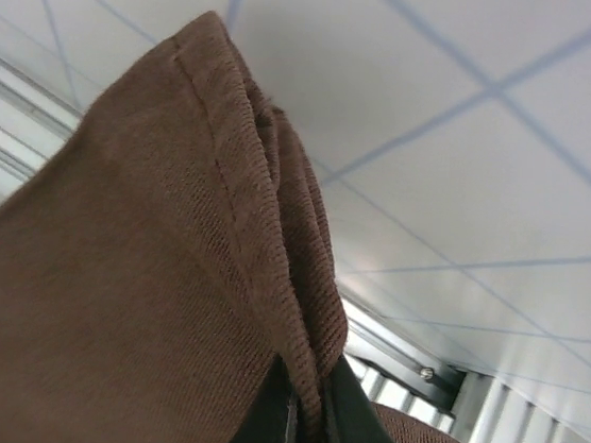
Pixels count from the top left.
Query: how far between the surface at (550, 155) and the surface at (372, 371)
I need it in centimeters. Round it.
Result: 25 centimeters
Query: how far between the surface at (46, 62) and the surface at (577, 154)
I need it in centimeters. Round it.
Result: 27 centimeters
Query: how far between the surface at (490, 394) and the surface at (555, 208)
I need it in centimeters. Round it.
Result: 28 centimeters
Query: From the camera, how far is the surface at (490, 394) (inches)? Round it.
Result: 14 inches
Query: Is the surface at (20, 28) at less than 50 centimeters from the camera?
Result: yes
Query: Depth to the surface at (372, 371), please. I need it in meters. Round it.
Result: 0.32 meters
